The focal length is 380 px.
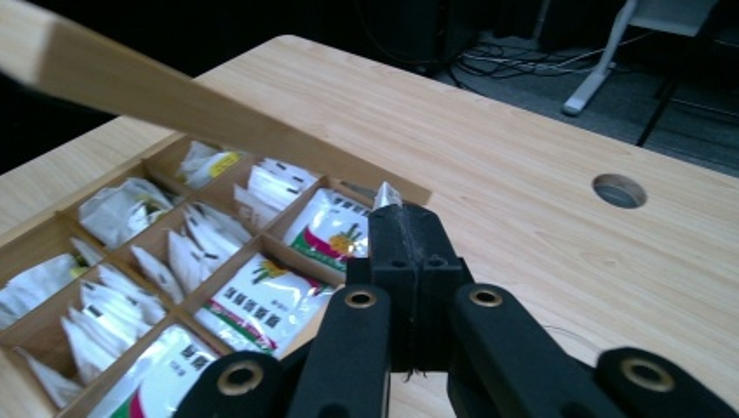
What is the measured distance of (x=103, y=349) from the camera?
0.207 metres

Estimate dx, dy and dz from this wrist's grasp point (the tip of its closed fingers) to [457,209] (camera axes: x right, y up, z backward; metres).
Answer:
(0.076, 0.005, -0.251)

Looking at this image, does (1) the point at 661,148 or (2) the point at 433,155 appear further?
(1) the point at 661,148

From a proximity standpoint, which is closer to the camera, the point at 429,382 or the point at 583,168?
the point at 429,382

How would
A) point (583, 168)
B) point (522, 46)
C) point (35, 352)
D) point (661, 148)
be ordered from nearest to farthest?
point (35, 352) → point (583, 168) → point (661, 148) → point (522, 46)

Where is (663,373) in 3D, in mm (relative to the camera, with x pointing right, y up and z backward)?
(39, -22, -50)

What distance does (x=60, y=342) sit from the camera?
0.230m

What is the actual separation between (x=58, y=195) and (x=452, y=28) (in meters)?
1.638

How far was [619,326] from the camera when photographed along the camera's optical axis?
0.282 meters

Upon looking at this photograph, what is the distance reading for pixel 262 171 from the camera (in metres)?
0.313

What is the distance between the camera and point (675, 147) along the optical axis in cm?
143.1

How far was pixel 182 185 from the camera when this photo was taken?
28.7 cm

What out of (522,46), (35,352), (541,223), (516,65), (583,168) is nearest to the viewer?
(35,352)

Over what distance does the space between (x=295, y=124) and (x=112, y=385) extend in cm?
33.2

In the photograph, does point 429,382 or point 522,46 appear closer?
point 429,382

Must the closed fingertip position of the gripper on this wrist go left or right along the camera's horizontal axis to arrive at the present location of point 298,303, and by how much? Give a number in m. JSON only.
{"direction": "left", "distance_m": 0.050}

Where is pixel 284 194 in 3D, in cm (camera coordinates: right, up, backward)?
(-6.5, 1.1, -29.2)

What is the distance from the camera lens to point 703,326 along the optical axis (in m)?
0.280

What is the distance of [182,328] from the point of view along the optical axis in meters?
0.214

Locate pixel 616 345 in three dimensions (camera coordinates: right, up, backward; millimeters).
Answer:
(179, -99, -272)

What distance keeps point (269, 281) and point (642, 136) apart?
62.29 inches

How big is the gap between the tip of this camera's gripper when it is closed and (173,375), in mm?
162

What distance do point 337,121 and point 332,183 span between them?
0.642 ft

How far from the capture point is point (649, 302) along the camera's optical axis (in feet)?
0.964

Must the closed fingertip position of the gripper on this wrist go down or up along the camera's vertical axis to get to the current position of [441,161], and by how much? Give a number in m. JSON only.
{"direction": "up", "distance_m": 0.058}

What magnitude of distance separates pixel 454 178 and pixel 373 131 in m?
0.117

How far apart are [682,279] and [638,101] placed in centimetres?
169.3
